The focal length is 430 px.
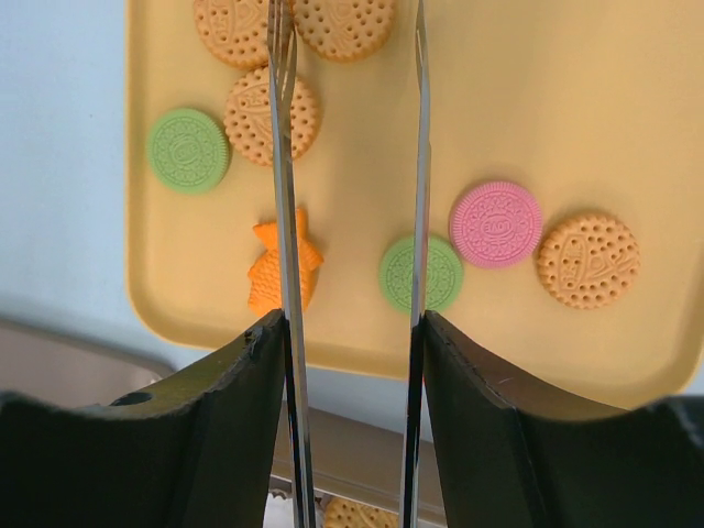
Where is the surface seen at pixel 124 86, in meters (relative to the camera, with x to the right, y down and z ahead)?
(-0.119, -0.093, 0.219)

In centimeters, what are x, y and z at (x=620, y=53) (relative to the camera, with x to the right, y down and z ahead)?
(12.3, -10.0, 19.9)

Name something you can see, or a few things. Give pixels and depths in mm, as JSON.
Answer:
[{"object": "yellow tray", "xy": [528, 110], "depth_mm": 208}]

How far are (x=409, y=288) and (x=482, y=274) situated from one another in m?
0.039

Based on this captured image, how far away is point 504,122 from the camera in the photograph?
21.0 cm

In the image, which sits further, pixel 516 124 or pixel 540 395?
pixel 516 124

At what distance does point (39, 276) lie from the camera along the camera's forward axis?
25.6cm

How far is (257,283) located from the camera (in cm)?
22.6

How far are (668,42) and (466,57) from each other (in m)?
0.091

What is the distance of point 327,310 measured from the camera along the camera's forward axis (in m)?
0.241

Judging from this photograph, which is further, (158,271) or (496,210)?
(158,271)

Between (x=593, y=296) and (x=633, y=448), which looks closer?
(x=633, y=448)

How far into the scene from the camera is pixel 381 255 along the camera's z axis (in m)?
0.231

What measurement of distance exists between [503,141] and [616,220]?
6.7 centimetres

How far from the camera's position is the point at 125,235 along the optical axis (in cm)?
23.4

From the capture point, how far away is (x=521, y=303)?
0.751 feet

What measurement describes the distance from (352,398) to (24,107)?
0.808 feet

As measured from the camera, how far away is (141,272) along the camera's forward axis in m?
0.244
